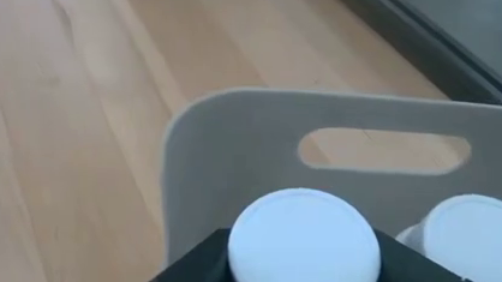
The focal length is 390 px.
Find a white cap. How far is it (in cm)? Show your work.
Pixel: (304, 252)
Edge pixels: (228, 254), (378, 254)
Apparent size = 378 - 228 = 150 px
Physical size ≈ 3.6 cm
Depth = focal length * physical size / apparent size = 390 * 3.6 / 150 = 9.4 cm
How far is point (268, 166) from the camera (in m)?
0.133
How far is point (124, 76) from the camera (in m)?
0.229
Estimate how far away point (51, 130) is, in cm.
20.2
